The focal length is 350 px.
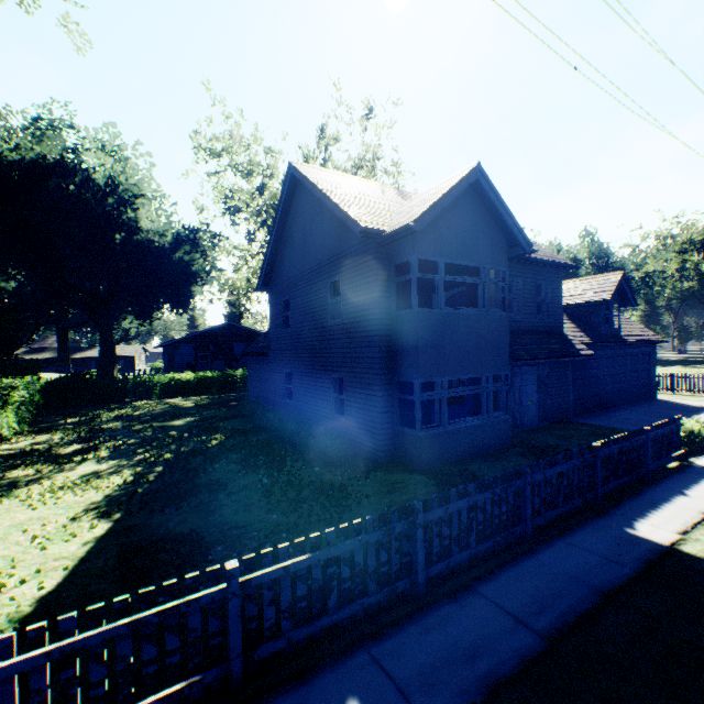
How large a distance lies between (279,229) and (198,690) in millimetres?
16277

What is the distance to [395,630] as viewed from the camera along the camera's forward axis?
4207 millimetres

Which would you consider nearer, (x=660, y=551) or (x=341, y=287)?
(x=660, y=551)

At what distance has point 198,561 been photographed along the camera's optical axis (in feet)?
19.3

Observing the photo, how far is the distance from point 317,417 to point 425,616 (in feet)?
33.8

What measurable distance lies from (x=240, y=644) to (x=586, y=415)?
704 inches

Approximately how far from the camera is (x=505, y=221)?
11188 mm

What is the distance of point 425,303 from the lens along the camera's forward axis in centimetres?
1062

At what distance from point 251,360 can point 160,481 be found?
1343 centimetres

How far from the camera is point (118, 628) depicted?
3.12 metres

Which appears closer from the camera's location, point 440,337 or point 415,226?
point 415,226

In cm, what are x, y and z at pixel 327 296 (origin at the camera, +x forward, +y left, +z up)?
(1335, 94, 211)

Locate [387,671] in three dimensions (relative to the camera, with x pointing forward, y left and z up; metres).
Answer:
(3.68, -0.37, -3.34)

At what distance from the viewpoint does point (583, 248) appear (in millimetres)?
68938

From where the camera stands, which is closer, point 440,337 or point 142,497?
point 142,497

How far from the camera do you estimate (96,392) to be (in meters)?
26.4

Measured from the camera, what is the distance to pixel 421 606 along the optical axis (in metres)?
4.58

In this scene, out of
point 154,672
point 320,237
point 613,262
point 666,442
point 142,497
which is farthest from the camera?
point 613,262

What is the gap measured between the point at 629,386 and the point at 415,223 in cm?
1782

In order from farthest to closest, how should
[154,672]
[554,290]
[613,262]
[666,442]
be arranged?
[613,262] → [554,290] → [666,442] → [154,672]

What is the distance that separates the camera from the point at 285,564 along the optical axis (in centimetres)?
393

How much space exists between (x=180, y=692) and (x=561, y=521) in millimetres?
6564

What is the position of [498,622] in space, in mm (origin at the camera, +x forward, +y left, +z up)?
(4293, -1791, -3294)
